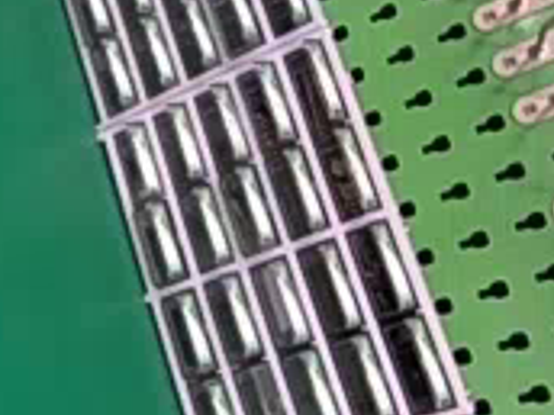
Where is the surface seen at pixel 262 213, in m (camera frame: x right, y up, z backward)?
(-0.014, -0.006, -0.597)

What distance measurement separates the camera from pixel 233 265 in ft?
1.96

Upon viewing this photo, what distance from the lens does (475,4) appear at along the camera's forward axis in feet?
2.45

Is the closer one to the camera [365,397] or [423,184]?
[365,397]

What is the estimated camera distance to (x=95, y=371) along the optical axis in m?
0.49

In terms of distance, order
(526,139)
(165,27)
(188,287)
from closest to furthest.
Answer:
(188,287) → (165,27) → (526,139)

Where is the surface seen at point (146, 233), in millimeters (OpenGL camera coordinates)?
(-117, -23, -617)

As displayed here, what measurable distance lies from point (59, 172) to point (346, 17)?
37.5 cm

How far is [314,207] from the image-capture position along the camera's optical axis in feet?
1.93

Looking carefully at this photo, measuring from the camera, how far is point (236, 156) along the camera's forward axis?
0.61 metres

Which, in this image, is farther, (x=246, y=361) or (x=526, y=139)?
(x=526, y=139)

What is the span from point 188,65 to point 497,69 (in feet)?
0.98

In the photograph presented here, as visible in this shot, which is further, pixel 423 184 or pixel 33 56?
pixel 423 184

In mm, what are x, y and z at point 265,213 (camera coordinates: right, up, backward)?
(-12, -6, -596)

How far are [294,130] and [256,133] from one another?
0.109 ft

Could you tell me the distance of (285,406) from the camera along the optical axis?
1.873 ft

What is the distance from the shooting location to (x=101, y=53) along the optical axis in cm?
65.9

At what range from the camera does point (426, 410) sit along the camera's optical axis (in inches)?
21.75

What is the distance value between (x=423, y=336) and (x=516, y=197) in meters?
0.22

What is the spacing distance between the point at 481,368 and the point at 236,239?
0.881 ft

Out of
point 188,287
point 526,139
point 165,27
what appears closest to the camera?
point 188,287

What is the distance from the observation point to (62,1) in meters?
0.68

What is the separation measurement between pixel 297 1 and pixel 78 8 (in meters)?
0.21
